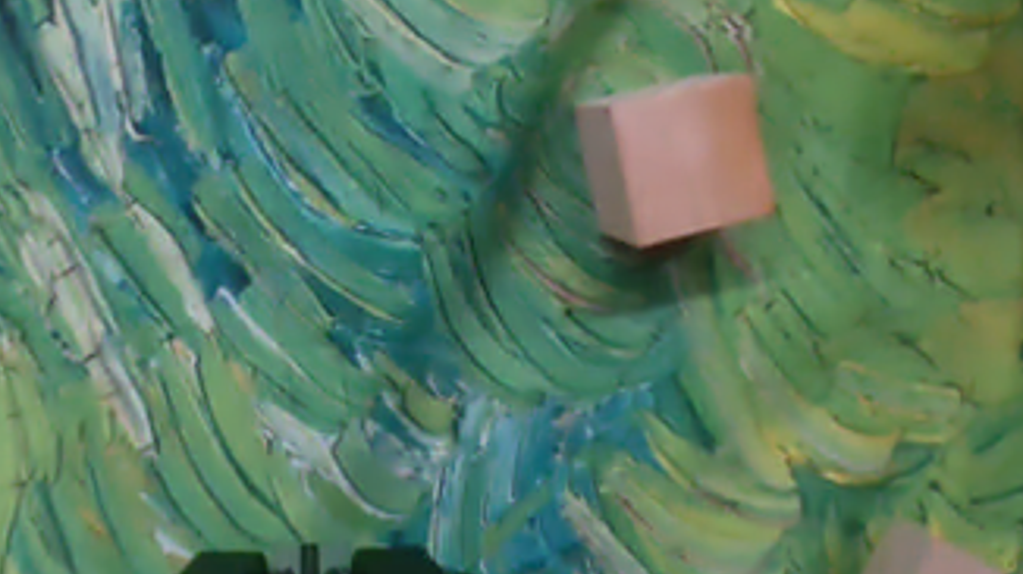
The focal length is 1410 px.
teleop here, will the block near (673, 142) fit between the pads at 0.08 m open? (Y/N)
Y.
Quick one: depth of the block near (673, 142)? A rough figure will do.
30 cm.
